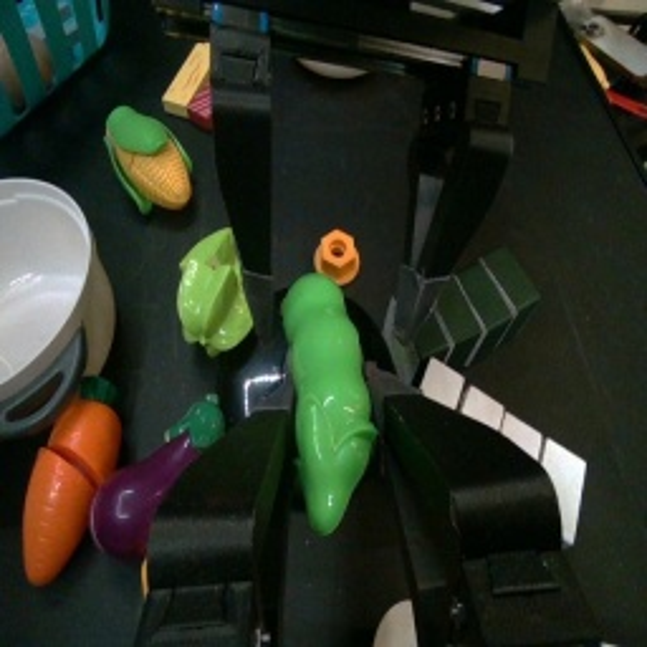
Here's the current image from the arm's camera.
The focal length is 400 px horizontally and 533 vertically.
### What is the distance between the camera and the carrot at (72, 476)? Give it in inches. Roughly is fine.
Its depth is about 8 in.

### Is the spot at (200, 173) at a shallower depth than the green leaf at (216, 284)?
Nope.

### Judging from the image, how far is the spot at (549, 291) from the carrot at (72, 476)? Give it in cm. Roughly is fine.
The distance is about 35 cm.

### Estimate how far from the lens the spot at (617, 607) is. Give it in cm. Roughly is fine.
Around 24 cm.

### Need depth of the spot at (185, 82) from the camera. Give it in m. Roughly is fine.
Looks like 0.35 m.

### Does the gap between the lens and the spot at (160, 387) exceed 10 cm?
Yep.

